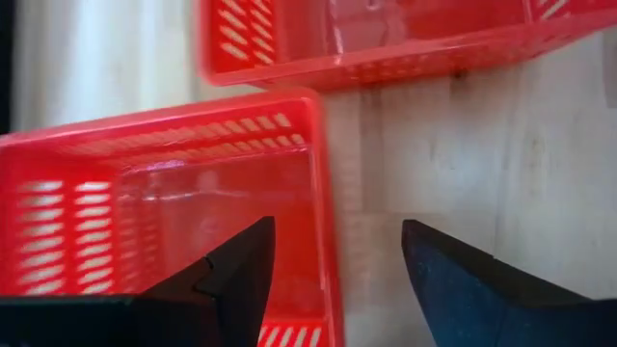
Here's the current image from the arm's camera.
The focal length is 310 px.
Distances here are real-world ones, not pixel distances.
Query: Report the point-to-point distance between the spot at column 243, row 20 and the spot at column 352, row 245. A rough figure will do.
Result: 14 centimeters
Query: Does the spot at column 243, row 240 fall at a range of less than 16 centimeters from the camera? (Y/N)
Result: Y
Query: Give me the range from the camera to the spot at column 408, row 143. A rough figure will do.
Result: 18 centimeters
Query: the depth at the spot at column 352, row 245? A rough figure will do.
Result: 18 centimeters
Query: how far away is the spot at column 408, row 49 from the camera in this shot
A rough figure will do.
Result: 12 centimeters
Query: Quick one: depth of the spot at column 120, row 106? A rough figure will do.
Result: 24 centimeters
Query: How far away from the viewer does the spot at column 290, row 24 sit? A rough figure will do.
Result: 20 centimeters
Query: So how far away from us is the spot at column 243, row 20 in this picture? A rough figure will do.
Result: 16 centimeters
